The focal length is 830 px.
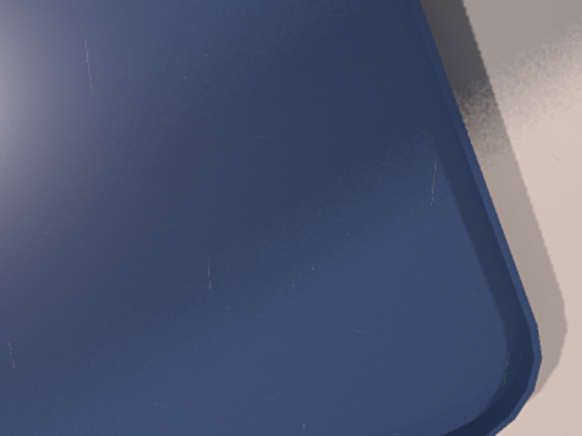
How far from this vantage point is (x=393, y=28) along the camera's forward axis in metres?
0.258

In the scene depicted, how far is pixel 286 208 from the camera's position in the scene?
284 millimetres

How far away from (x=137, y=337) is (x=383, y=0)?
0.148m

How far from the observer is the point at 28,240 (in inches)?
11.27

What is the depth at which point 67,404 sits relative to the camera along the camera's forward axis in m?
0.319

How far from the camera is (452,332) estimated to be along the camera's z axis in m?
0.309

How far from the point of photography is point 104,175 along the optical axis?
0.276 m

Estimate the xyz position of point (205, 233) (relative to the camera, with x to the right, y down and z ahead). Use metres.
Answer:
(-0.030, 0.005, 0.287)

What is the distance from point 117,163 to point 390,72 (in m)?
0.094

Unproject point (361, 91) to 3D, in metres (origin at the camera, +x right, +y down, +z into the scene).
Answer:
(0.022, -0.040, 0.267)

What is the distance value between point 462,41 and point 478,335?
0.362 ft

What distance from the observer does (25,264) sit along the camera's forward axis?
0.291m

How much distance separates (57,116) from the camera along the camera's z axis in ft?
0.875

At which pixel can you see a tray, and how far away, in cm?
[143, 220], 28.4 cm
